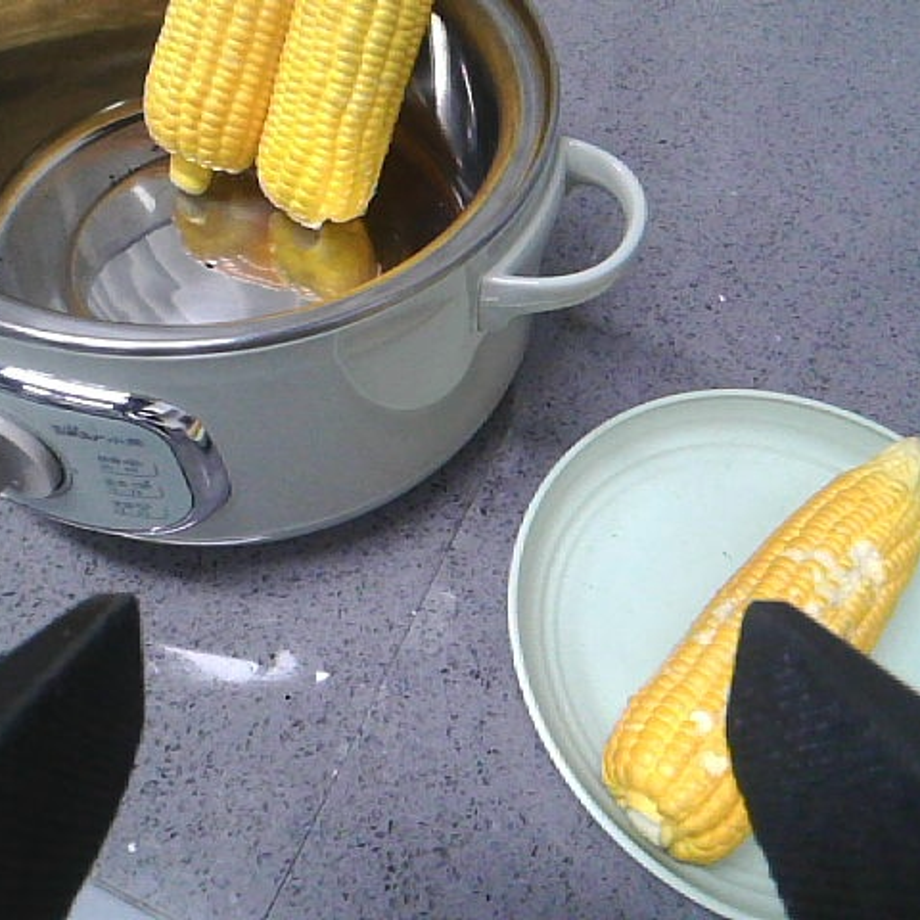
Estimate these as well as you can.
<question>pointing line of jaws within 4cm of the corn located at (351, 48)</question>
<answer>no</answer>
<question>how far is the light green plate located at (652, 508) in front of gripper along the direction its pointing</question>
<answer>23.7cm</answer>
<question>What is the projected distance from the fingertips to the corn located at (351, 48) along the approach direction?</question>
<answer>26.0cm</answer>
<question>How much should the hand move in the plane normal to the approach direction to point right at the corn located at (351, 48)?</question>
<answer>3.1cm left and 7.6cm up</answer>
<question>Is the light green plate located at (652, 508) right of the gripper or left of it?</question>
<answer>right</answer>
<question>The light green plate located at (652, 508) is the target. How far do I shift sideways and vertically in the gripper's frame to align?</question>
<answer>8.4cm right and 9.4cm down</answer>
